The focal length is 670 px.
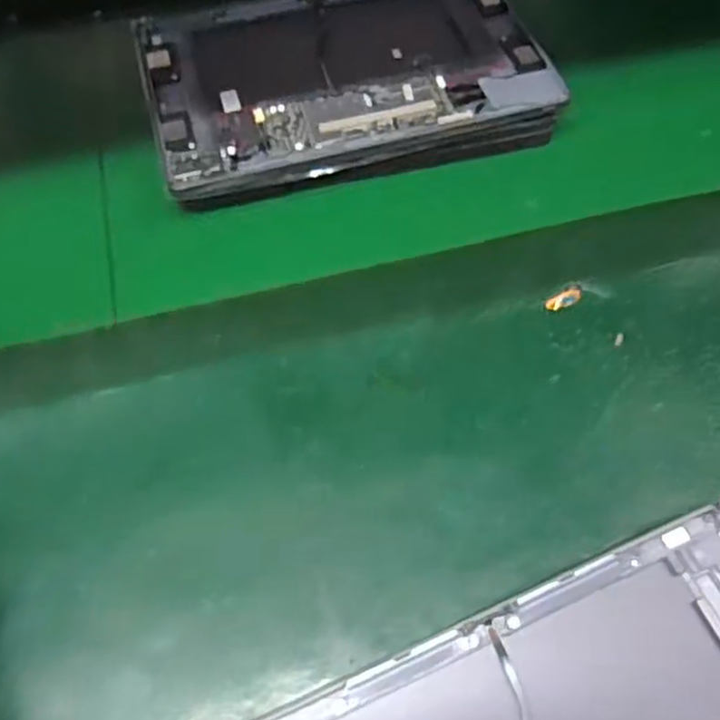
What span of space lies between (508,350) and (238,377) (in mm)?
146

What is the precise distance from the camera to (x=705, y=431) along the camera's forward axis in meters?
0.332

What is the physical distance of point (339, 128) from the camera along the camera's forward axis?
42.6cm

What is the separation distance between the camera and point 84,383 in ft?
1.186

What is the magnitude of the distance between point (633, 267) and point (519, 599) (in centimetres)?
20.7

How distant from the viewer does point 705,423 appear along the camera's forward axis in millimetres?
334

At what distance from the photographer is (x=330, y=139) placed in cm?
42.0

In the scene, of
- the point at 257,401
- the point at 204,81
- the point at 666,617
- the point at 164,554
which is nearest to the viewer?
the point at 666,617

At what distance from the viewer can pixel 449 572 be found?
0.304 m

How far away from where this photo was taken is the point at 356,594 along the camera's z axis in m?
0.304

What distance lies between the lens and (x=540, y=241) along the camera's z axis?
39.5 cm

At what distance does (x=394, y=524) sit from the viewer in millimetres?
319

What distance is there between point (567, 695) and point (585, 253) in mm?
240

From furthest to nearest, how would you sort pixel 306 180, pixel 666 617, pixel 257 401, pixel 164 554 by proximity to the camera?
pixel 306 180
pixel 257 401
pixel 164 554
pixel 666 617

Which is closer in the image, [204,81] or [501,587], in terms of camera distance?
[501,587]

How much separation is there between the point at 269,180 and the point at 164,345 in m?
0.120

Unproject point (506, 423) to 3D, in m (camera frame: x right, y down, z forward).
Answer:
(0.075, 0.033, 0.340)

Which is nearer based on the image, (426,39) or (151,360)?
(151,360)

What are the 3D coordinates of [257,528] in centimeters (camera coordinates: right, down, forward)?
(-4.9, 8.2, 32.2)

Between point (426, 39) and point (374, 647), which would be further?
point (426, 39)

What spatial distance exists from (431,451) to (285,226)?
181 mm

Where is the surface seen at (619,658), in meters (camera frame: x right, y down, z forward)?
(0.109, 0.126, 0.272)
